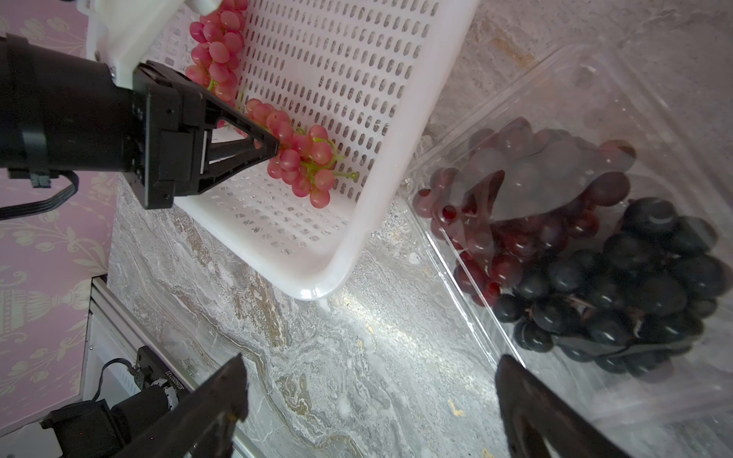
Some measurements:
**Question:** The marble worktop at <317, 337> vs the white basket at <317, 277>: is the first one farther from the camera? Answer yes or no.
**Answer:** yes

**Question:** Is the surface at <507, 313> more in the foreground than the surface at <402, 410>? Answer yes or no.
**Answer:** yes

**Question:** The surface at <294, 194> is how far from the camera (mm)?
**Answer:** 254mm

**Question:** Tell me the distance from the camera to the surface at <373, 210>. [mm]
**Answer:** 133mm

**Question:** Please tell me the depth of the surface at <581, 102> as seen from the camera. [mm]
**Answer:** 178mm

